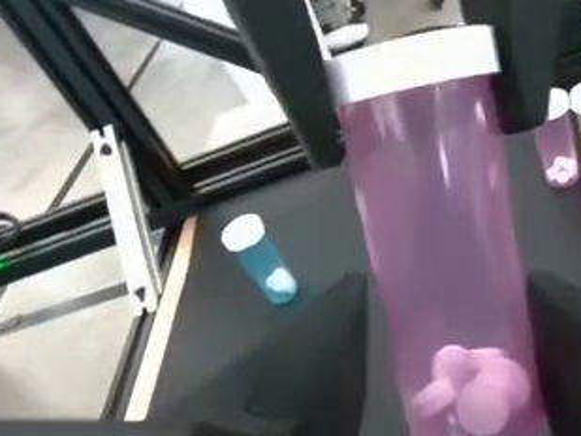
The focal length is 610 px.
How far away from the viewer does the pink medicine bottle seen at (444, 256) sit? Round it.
Its depth is about 8 centimeters.
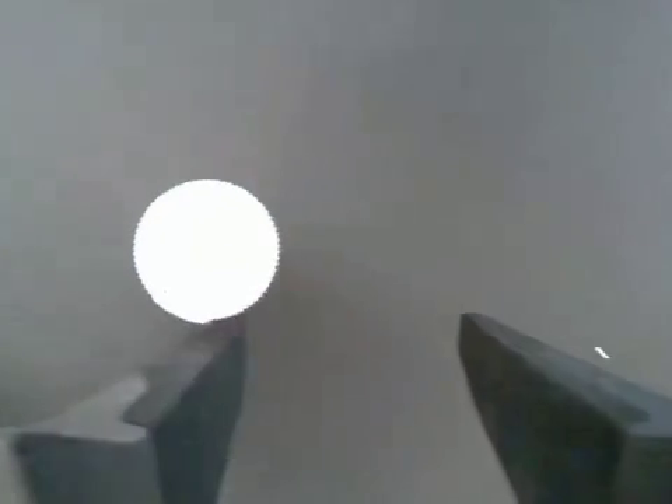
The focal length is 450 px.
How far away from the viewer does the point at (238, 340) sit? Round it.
Its depth is about 9 centimeters.
